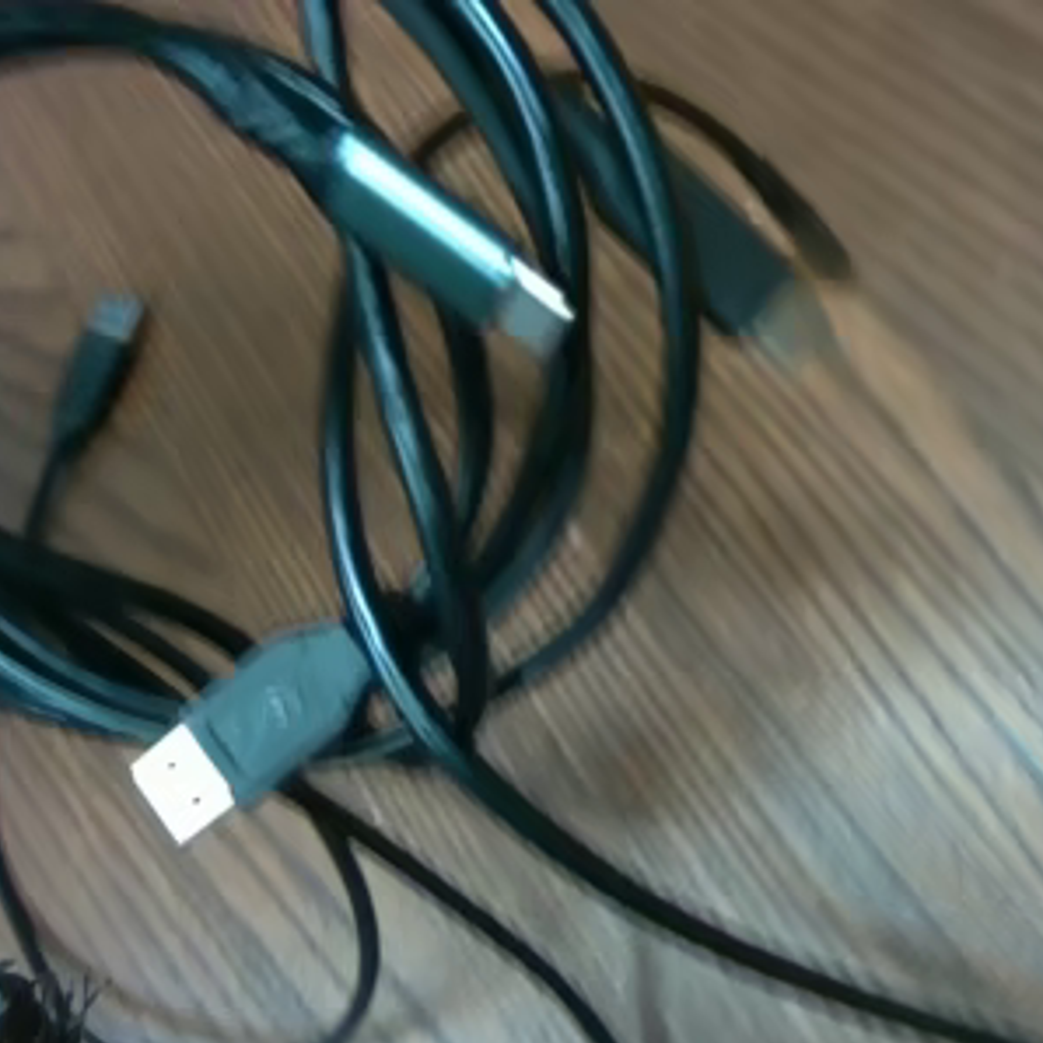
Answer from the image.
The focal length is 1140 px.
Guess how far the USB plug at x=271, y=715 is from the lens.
roughly 5.9in
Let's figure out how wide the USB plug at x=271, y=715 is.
roughly 0.6in
